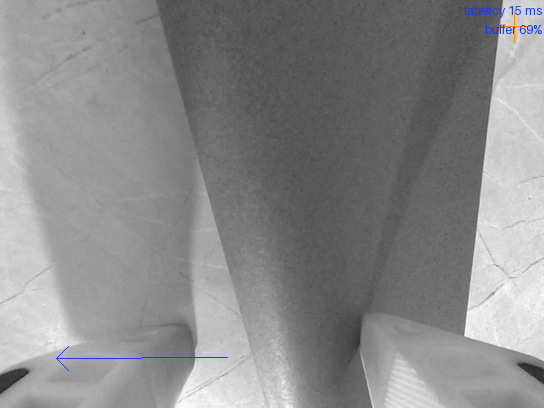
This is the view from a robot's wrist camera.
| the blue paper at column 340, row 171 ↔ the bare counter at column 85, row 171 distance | 57 mm |
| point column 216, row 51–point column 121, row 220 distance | 40 mm |
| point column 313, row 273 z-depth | 89 mm |
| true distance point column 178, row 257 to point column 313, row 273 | 35 mm |
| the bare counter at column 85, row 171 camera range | 65 mm |
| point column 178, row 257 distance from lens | 79 mm |
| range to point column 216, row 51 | 63 mm |
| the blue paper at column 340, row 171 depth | 83 mm |
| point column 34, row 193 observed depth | 64 mm |
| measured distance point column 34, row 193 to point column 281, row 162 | 50 mm |
